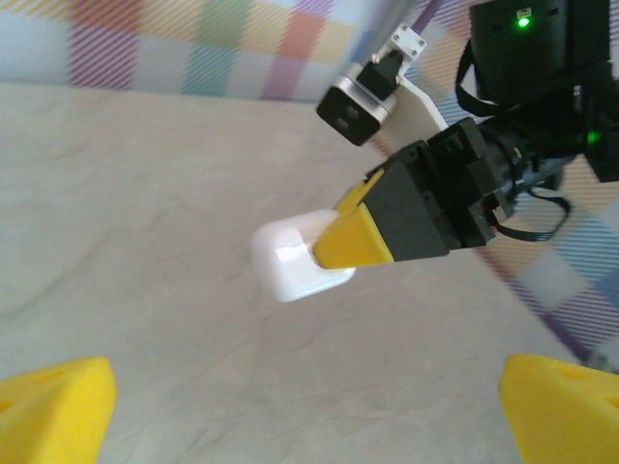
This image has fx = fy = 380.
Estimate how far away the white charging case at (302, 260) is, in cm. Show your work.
Real span ≈ 4.4 cm
Edges: (288, 217), (313, 294)
Span in the image = sqrt((313 - 288)^2 + (294 - 217)^2) = 81 px
Distance = focal length * real span / span in the image = 380 * 4.4 / 81 = 20.6 cm
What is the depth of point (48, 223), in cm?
37.3
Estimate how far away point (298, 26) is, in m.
0.709
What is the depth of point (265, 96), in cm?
79.3
